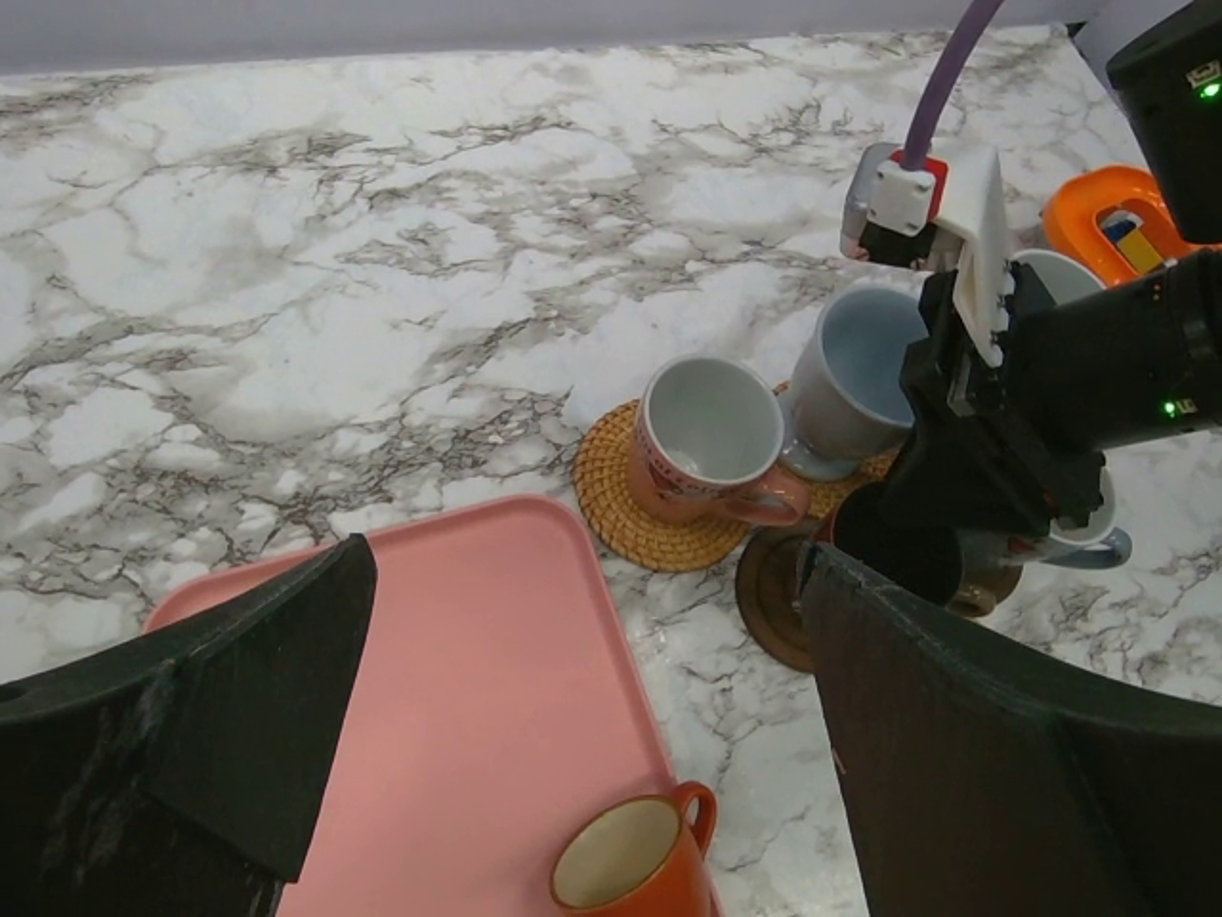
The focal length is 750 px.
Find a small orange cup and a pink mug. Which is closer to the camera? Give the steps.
Small orange cup: pixel (634, 860), depth ≈ 31.5 cm
Pink mug: pixel (711, 421), depth ≈ 38.2 cm
Compare the depths: 31.5 < 38.2
Closer to the camera: small orange cup
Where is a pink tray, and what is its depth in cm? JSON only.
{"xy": [499, 725], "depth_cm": 36.6}
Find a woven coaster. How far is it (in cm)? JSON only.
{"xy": [694, 545], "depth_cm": 42.0}
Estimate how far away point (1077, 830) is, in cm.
6.1
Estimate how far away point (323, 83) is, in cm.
50.6
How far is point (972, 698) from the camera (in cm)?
7.9
